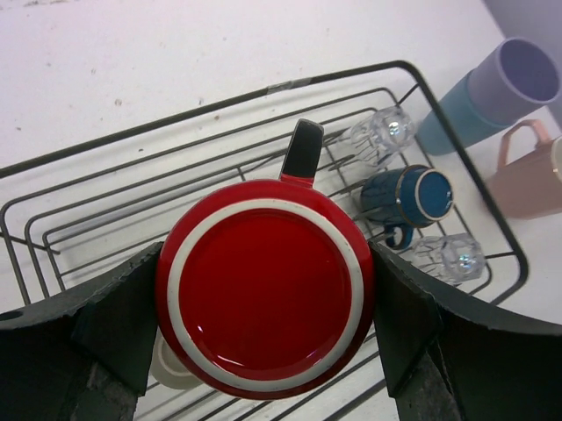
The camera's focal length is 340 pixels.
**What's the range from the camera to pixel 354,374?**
36.2 cm

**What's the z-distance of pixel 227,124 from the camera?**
40.4 cm

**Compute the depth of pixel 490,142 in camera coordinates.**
50.7 cm

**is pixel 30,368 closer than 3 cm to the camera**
no

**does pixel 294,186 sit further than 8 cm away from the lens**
yes

